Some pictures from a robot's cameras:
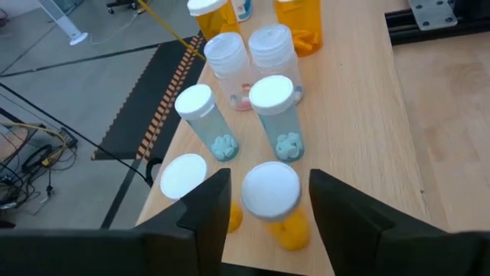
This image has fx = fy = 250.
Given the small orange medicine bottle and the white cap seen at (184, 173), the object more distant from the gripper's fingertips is the small orange medicine bottle.
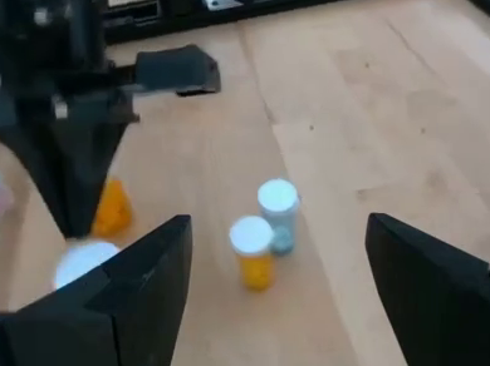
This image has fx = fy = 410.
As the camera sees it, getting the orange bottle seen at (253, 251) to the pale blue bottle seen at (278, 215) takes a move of 1.7 cm right, 1.9 cm up and 1.9 cm forward.
